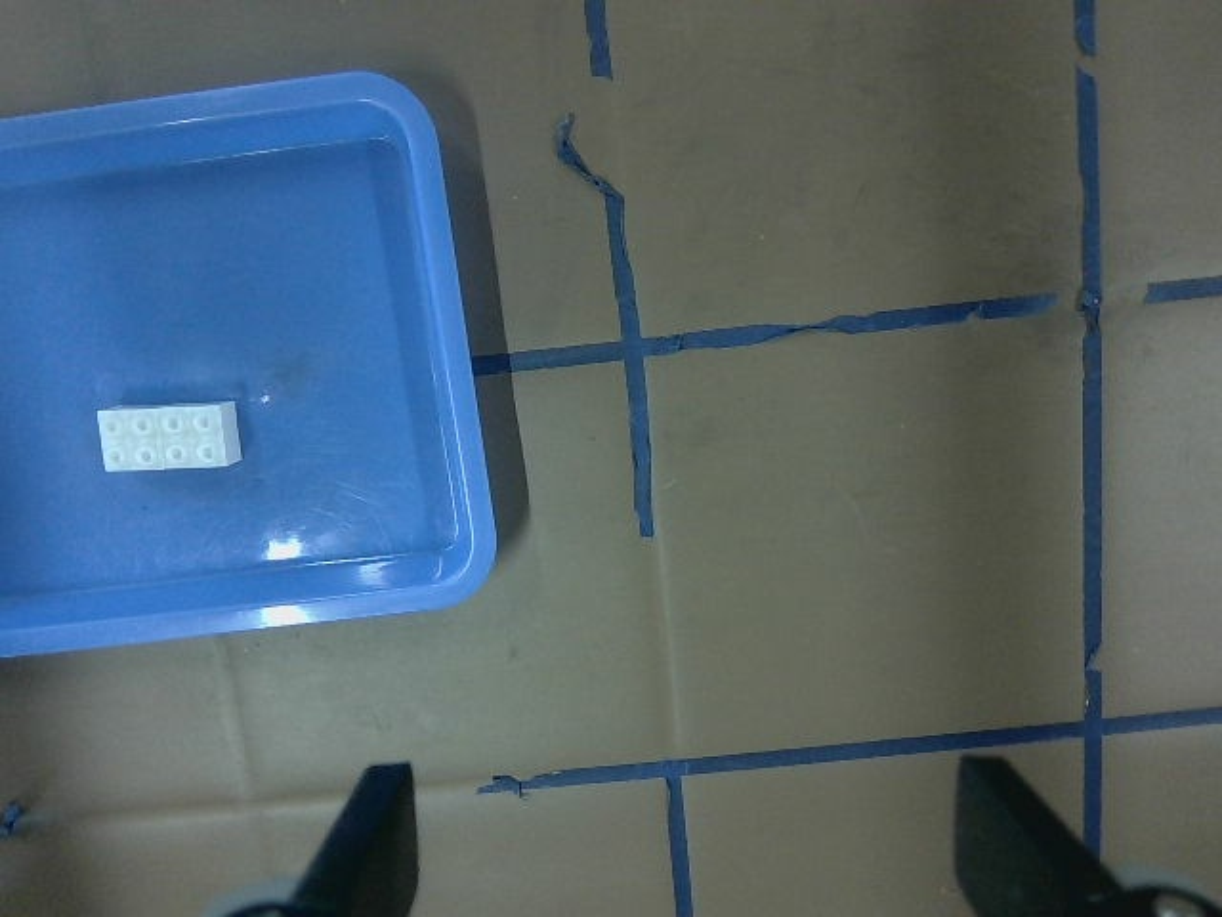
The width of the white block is 1.3 inches.
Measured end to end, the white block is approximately 2.7 inches.
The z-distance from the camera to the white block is 18.0 inches.
